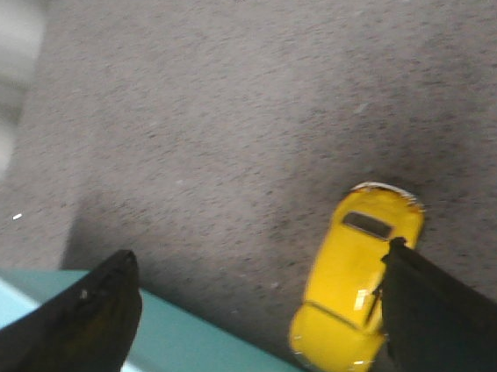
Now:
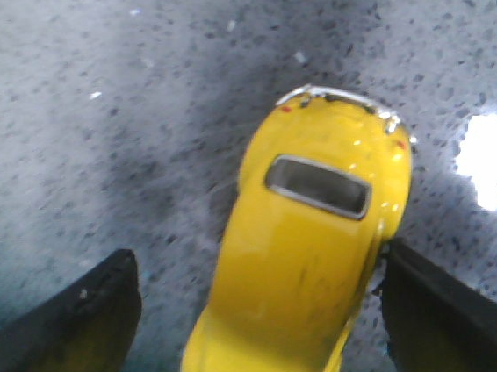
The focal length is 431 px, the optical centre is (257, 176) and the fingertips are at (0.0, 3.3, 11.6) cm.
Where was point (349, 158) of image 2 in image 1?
[385, 214]
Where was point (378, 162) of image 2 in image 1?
[401, 217]
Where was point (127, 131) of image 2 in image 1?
[275, 203]
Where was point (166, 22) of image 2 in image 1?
[301, 149]
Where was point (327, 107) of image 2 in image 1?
[377, 191]
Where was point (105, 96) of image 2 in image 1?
[266, 184]
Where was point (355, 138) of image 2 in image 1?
[389, 205]
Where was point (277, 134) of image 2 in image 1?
[350, 199]
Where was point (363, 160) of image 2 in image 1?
[393, 215]
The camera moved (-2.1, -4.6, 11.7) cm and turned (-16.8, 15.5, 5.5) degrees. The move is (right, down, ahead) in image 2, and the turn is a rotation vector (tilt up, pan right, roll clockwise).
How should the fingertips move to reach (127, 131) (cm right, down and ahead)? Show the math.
In image 1: (275, 203)
Lens distortion: small
With the camera's turn undone = (275, 203) rotated by (16.8, -15.5, -5.5) degrees = (151, 77)
Shift in y = 77 − 131 = -54 px
Pixels from centre = 77 − 176 = -99 px
Depth = (focal length × move down − pixels from centre × move ahead) ÷ shift = (431 × (-4.6) − (-99) × 11.7) ÷ (-54) = (-1982.6 − (-1158.3)) ÷ (-54) = -824.3 ÷ (-54) = 15.3 cm
Right of the camera = (x − centre x) × depth ÷ focal length = (127 − 257) × 15.3 ÷ 431 = -4.6 cm
Down from the camera = (y − centre y) × depth ÷ focal length = (131 − 176) × 15.3 ÷ 431 = -1.6 cm
Offset = (right, down, depth) − fingertips = (-4.6, -1.6, 15.3) − (0.0, 3.3, 11.6) = (-4.6, -4.9, 3.7) cm
Would the fingertips close on that exact spot? no
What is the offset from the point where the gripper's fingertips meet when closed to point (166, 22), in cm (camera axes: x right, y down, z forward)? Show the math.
In image 1: (301, 149)
Lens distortion: small
With the camera's turn undone = (301, 149) rotated by (16.8, -15.5, -5.5) degrees = (172, 16)
Shift in x = 172 − 166 = 6 px, too small to triangulate
Depth ≈ 13.8 cm
Right of the camera = (x − centre x) × depth ÷ focal length = (166 − 257) × 13.8 ÷ 431 = -2.9 cm
Down from the camera = (y − centre y) × depth ÷ focal length = (22 − 176) × 13.8 ÷ 431 = -4.9 cm
Offset = (right, down, depth) − fingertips = (-2.9, -4.9, 13.8) − (0.0, 3.3, 11.6) = (-2.9, -8.2, 2.2) cm
Would the fingertips close on that exact spot? no
